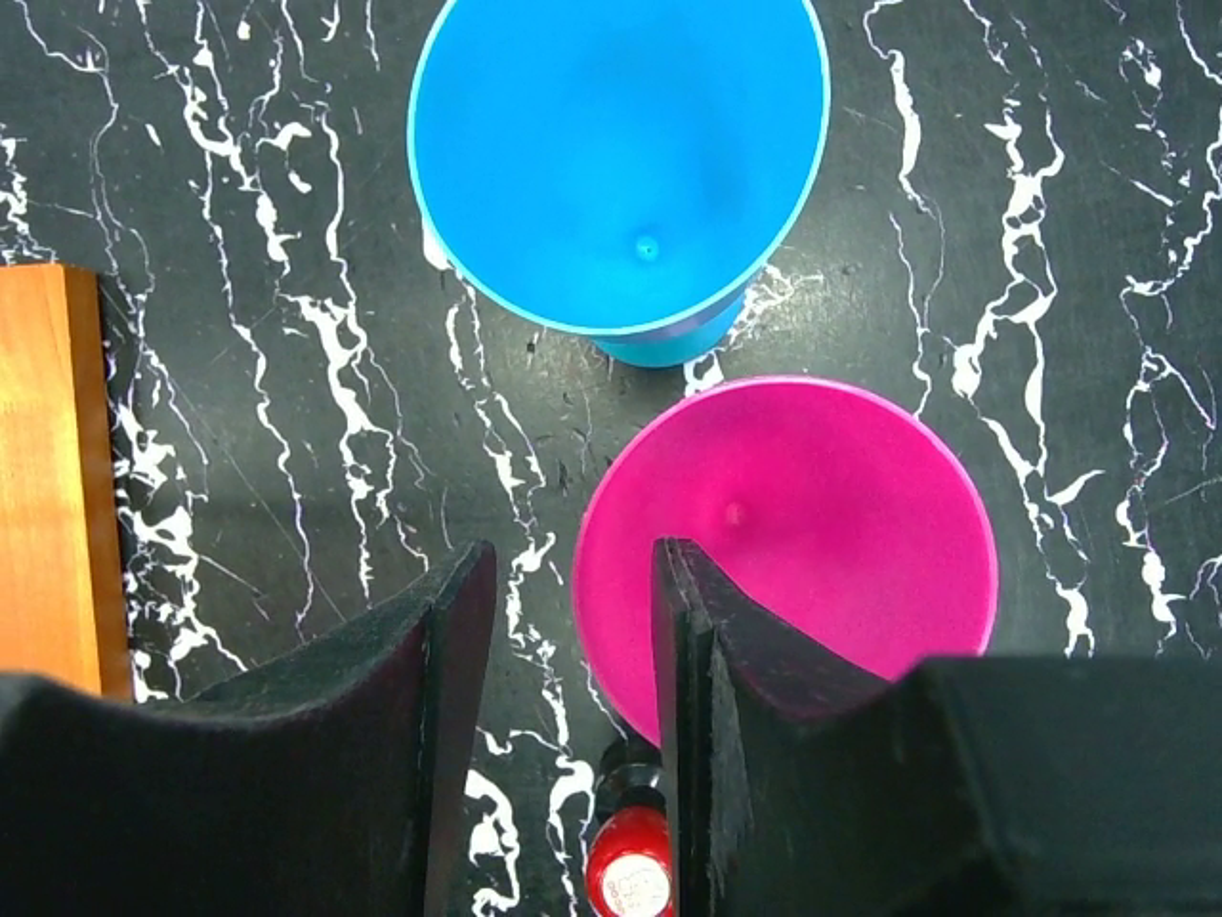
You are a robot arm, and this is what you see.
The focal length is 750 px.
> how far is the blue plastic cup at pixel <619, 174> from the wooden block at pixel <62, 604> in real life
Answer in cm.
29cm
